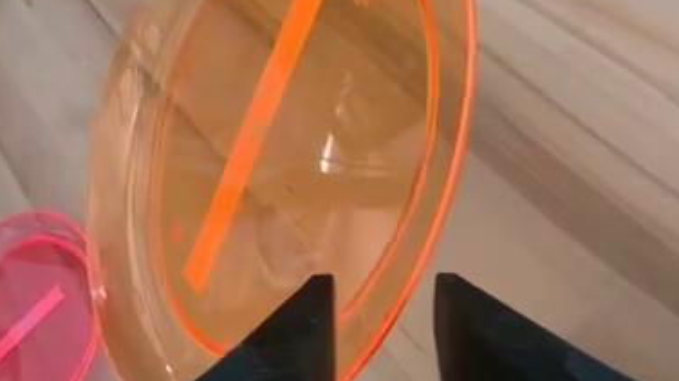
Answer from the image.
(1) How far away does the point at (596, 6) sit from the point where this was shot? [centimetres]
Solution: 33.6 centimetres
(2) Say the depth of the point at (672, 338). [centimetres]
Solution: 27.4 centimetres
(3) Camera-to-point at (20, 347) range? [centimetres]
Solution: 40.7 centimetres
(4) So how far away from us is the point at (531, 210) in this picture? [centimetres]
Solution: 31.4 centimetres
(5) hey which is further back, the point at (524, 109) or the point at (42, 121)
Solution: the point at (42, 121)
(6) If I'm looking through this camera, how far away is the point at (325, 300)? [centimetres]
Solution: 9.2 centimetres
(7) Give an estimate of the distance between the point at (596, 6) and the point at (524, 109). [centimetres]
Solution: 7.3 centimetres
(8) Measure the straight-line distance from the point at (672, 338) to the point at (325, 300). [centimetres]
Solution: 24.6 centimetres
